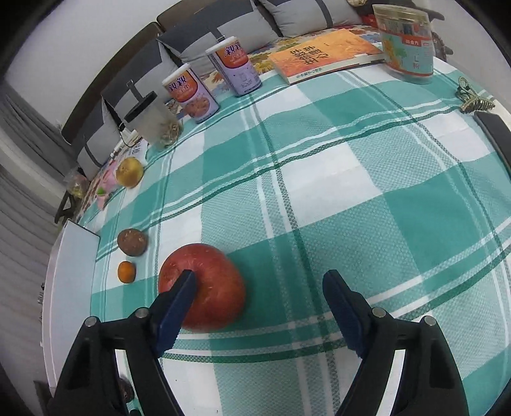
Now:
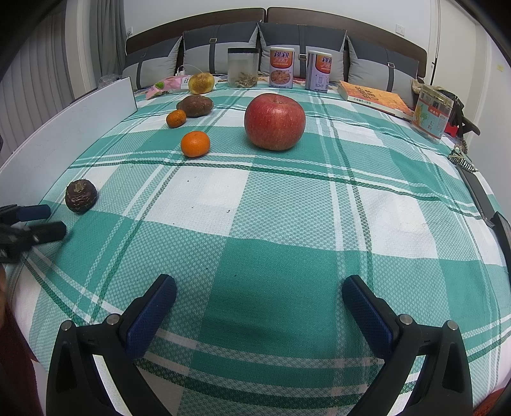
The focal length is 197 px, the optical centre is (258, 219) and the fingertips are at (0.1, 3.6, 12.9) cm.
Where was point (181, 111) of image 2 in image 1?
[124, 265]
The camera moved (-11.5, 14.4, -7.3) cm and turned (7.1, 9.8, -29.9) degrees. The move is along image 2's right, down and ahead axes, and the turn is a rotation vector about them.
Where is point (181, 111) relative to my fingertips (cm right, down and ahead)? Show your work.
Match in image 1: (124, 265)
Lens distortion: too large to triangulate
Depth by eye: about 25.3 cm
Right of the camera: about -11.9 cm
Down from the camera: about -16.6 cm
From the fingertips = (right, down, depth) - fingertips = (-11.9, -16.6, 25.3) - (0.1, 3.6, 12.9) = (-12.0, -20.2, 12.4) cm
Is that point where the fingertips would close? no
